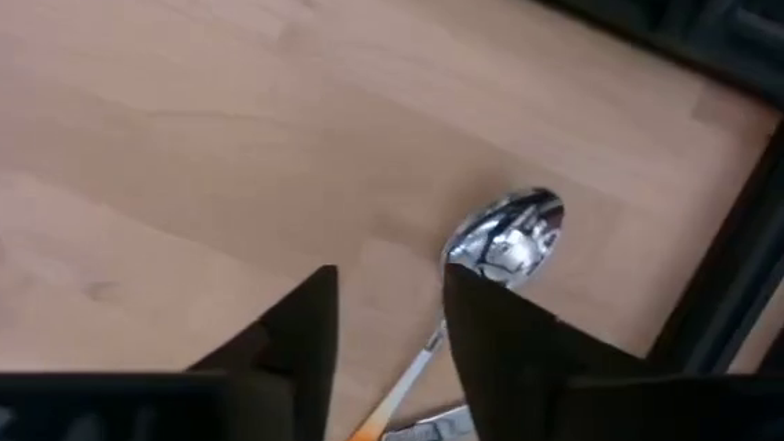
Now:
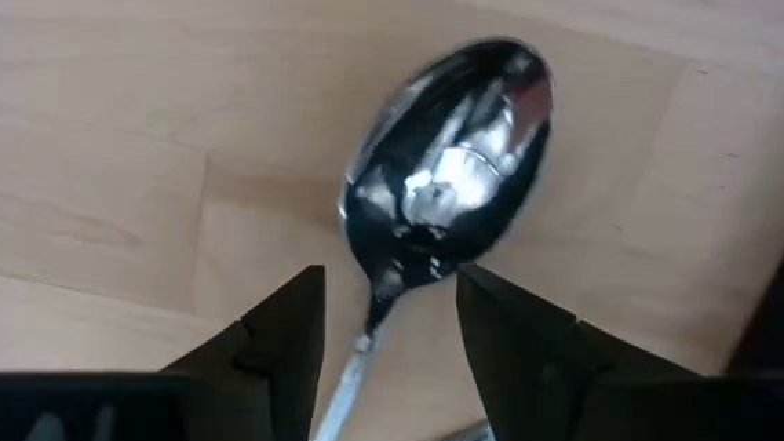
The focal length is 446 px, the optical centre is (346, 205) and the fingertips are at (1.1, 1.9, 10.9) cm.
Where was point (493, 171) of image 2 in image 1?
[534, 245]
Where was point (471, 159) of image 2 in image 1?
[523, 237]
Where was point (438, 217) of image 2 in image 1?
[502, 262]
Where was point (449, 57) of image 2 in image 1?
[517, 191]
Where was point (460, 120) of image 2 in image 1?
[517, 220]
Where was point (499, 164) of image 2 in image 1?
[536, 242]
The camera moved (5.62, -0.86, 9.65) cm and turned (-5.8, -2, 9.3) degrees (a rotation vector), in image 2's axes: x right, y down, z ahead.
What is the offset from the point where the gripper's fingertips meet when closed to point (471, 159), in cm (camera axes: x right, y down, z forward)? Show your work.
Same point in image 1: (523, 237)
Lens distortion: small
Corrected for the turn = (523, 237) rotated by (5.8, 2, -9.3) degrees = (541, 161)
Parallax in x = 541 - 471 = 70 px
Pixels from centre = 541 - 346 = 195 px
Depth = (focal length * move right - pixels from centre * move ahead) / parallax = (446 * 5.62 - 195 * 9.65) / 70 = (2506.52 - 1881.75) / 70 = 624.77 / 70 = 8.9 cm
Right of the camera = (x - centre x) * depth / focal length = (471 - 346) * 8.9 / 446 = 2.5 cm
Down from the camera = (y - centre y) * depth / focal length = (159 - 205) * 8.9 / 446 = -0.9 cm
Offset = (right, down, depth) - fingertips = (2.5, -0.9, 8.9) - (1.1, 1.9, 10.9) = (1.4, -2.8, -2.0) cm
Is that point where the fingertips would close? no
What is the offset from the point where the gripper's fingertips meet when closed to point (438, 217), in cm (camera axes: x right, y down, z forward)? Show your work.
Same point in image 1: (502, 262)
Lens distortion: small
Corrected for the turn = (502, 262) rotated by (5.8, 2, -9.3) degrees = (522, 190)
Parallax in x = 522 - 438 = 84 px
Pixels from centre = 522 - 346 = 176 px
Depth = (focal length * move right - pixels from centre * move ahead) / parallax = (446 * 5.62 - 176 * 9.65) / 84 = (2506.52 - 1698.4) / 84 = 808.12 / 84 = 9.6 cm
Right of the camera = (x - centre x) * depth / focal length = (438 - 346) * 9.6 / 446 = 2.0 cm
Down from the camera = (y - centre y) * depth / focal length = (217 - 205) * 9.6 / 446 = 0.3 cm
Offset = (right, down, depth) - fingertips = (2.0, 0.3, 9.6) - (1.1, 1.9, 10.9) = (0.9, -1.6, -1.3) cm
Is that point where the fingertips would close? no
